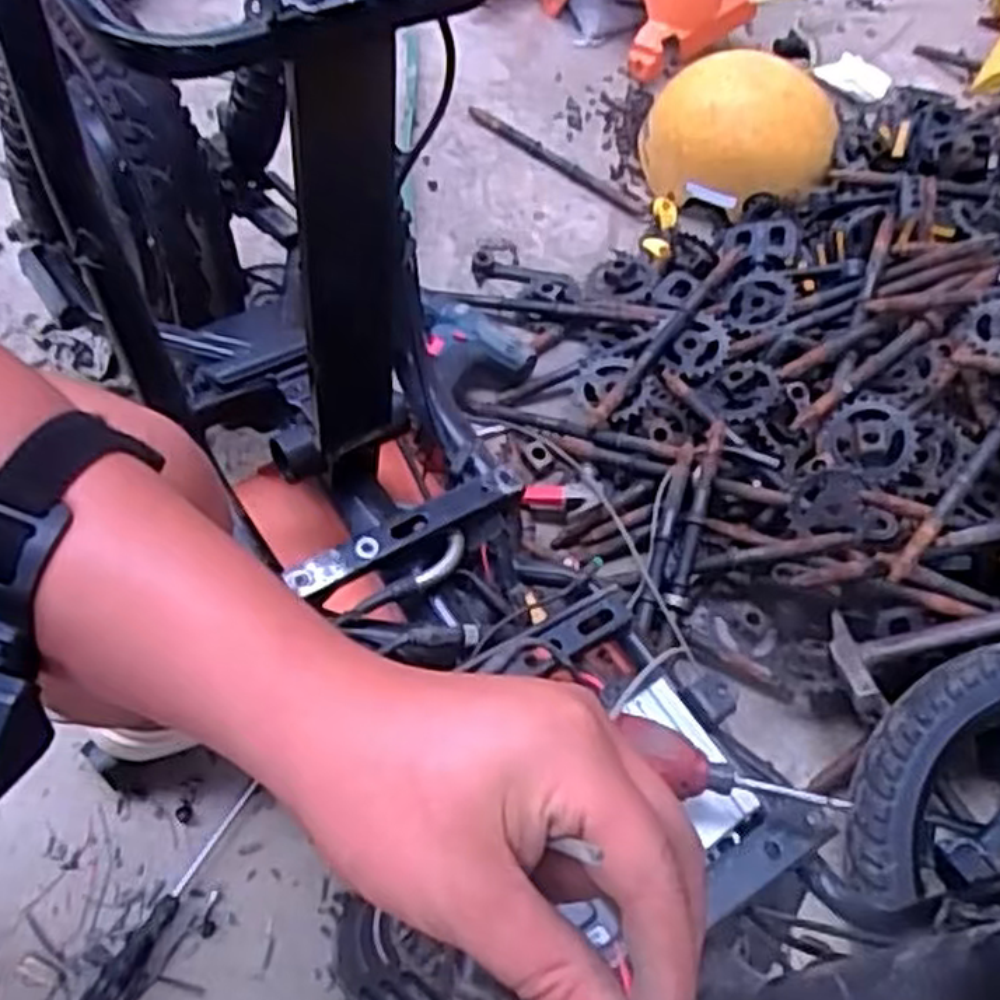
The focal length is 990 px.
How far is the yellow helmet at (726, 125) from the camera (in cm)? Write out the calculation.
Endpoints: (641, 126), (839, 125)
Actual size ≈ 25.2 cm
Apparent size = √((839 - 641)² + (126 - 125)²) = 198 px
Distance = focal length × actual size / apparent size = 990 × 25.2 / 198 = 126.0 cm
